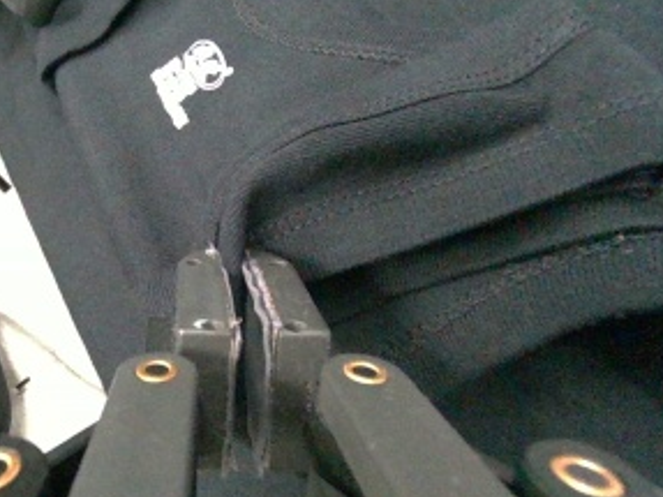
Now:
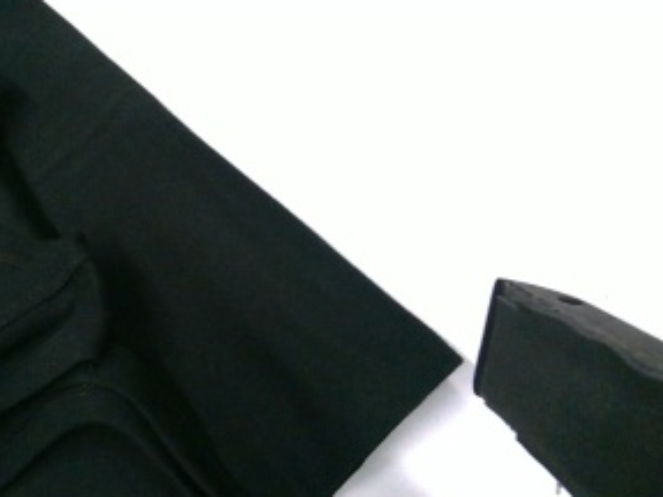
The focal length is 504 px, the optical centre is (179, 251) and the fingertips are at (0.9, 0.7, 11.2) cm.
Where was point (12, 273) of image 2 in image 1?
[384, 72]
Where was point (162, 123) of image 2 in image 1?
out of view
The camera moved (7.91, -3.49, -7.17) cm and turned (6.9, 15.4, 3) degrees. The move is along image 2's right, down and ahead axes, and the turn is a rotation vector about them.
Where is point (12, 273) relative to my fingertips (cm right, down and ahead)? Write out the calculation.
In image 1: (384, 72)
Lens distortion: small
Corrected for the turn = (384, 72) rotated by (-6.9, -15.4, -3) degrees = (227, 141)
Shift in x = 227 − 12 = 215 px
Pixels from centre = 227 − 179 = 48 px
Depth = (focal length × move right − pixels from centre × move ahead) ÷ shift = (504 × 7.91 − 48 × (-7.17)) ÷ 215 = (3986.64 − (-344.16)) ÷ 215 = 4330.8 ÷ 215 = 20.1 cm
Right of the camera = (x − centre x) × depth ÷ focal length = (12 − 179) × 20.1 ÷ 504 = -6.7 cm
Down from the camera = (y − centre y) × depth ÷ focal length = (273 − 251) × 20.1 ÷ 504 = 0.9 cm
From the fingertips = (right, down, depth) − fingertips = (-6.7, 0.9, 20.1) − (0.9, 0.7, 11.2) = (-7.6, 0.2, 8.9) cm
Between the fingers? no
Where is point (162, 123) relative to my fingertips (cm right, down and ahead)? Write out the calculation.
In image 1: out of view, so can't triangulate
Depth by eye ≈ 24.6 cm
Right of the camera = (x − centre x) × depth ÷ focal length = (162 − 179) × 24.6 ÷ 504 = -0.8 cm
Down from the camera = (y − centre y) × depth ÷ focal length = (123 − 251) × 24.6 ÷ 504 = -6.2 cm
From the fingertips = (right, down, depth) − fingertips = (-0.8, -6.2, 24.6) − (0.9, 0.7, 11.2) = (-1.7, -6.9, 13.4) cm
Between the fingers? no
